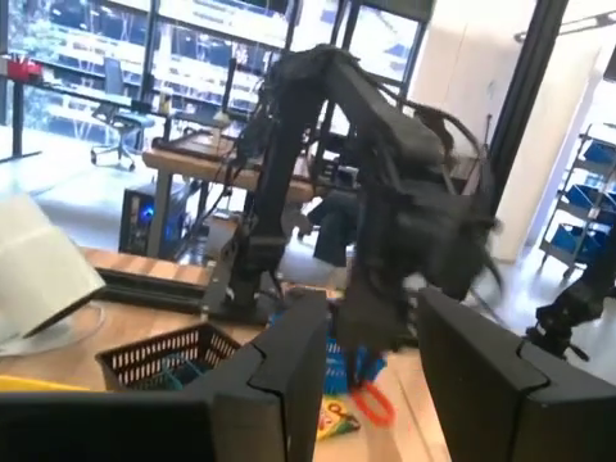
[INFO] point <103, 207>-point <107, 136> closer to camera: Point <103, 207>.
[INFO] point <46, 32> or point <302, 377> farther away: Point <46, 32>.
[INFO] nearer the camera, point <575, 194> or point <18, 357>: Point <18, 357>.
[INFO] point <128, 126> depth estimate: 4.10 meters.
